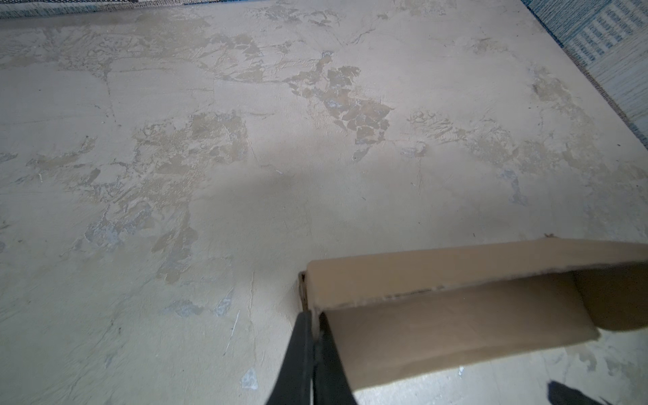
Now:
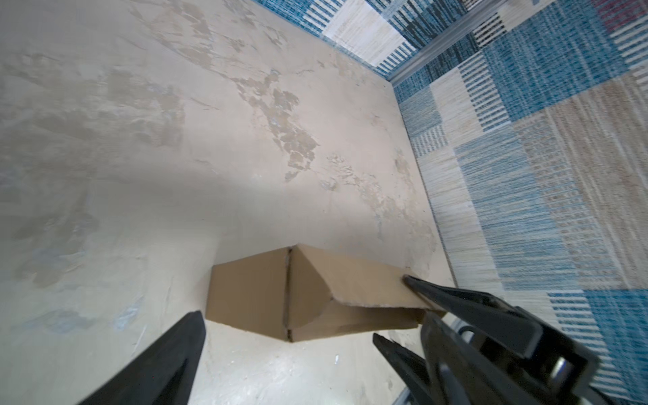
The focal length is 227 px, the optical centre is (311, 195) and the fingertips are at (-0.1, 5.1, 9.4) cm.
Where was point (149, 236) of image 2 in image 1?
[232, 239]
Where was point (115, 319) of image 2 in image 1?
[215, 308]
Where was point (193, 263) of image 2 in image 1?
[269, 258]
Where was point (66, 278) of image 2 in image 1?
[183, 276]
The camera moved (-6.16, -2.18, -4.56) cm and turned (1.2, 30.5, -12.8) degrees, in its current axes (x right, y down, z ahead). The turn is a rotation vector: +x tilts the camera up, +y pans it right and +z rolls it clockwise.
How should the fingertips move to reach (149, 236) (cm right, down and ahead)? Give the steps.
In image 1: (232, 239)
Lens distortion: small
With the camera's turn undone = (232, 239) rotated by (-1.2, -30.5, 12.8) degrees = (29, 221)
Parallax in x = 29 − 149 = -120 px
Pixels from centre = 29 − 311 = -282 px
Depth = (focal length × move right − pixels from centre × move ahead) ÷ parallax = (227 × (-6.16) − (-282) × (-4.56)) ÷ (-120) = (-1398.32 − 1285.92) ÷ (-120) = -2684.24 ÷ (-120) = 22.4 cm
Right of the camera ≈ -15.9 cm
Down from the camera ≈ 3.8 cm
From the fingertips = (right, down, depth) − fingertips = (-15.9, 3.8, 22.4) − (-0.1, 5.1, 9.4) = (-15.8, -1.3, 13.0) cm
Is that point where the fingertips would close? no
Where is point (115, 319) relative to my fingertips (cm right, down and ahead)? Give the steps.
In image 1: (215, 308)
Lens distortion: small
With the camera's turn undone = (215, 308) rotated by (-1.2, -30.5, 12.8) degrees = (-46, 327)
Parallax in x = -46 − 115 = -161 px
Pixels from centre = -46 − 311 = -357 px
Depth = (focal length × move right − pixels from centre × move ahead) ÷ parallax = (227 × (-6.16) − (-357) × (-4.56)) ÷ (-161) = (-1398.32 − 1627.92) ÷ (-161) = -3026.24 ÷ (-161) = 18.8 cm
Right of the camera ≈ -16.2 cm
Down from the camera ≈ 9.7 cm
From the fingertips = (right, down, depth) − fingertips = (-16.2, 9.7, 18.8) − (-0.1, 5.1, 9.4) = (-16.1, 4.6, 9.4) cm
Is that point where the fingertips would close? no
